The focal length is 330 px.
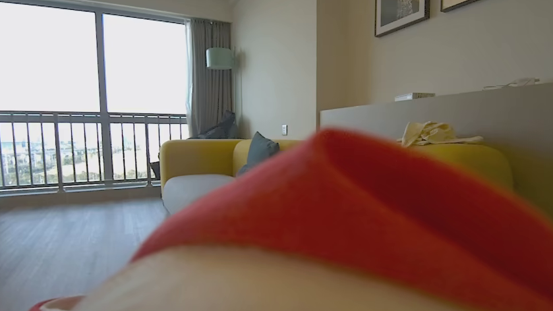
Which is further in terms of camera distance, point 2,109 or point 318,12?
point 2,109

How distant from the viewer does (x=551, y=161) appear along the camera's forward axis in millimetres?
927

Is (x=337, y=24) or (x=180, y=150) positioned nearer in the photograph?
(x=337, y=24)

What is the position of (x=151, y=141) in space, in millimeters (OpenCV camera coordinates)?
(-1354, -154, 3608)

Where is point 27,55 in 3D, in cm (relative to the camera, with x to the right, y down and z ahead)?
(-234.7, -94.1, 307.7)

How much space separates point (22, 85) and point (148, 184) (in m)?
1.493

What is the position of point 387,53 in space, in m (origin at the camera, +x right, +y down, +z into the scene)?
(0.653, -0.601, 1.887)

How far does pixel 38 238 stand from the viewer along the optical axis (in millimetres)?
2278

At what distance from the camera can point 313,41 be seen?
217.4 cm

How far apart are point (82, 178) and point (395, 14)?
3246 mm

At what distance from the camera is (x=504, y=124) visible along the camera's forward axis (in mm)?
1043

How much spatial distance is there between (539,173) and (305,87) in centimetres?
154.6

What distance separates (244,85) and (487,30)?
7.651ft

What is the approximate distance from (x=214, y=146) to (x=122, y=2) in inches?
68.79

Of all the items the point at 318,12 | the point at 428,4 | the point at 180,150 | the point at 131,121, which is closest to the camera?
the point at 428,4

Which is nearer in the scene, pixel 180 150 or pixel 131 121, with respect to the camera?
pixel 180 150

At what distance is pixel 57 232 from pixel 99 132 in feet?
4.186

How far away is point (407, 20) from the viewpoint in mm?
1725

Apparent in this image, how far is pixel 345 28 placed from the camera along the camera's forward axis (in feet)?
7.272

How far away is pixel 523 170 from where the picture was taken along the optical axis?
992 mm

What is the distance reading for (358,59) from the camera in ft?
6.969

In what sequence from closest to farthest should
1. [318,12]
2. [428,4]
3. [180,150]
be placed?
1. [428,4]
2. [318,12]
3. [180,150]

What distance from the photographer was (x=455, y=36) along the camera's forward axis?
148.1cm
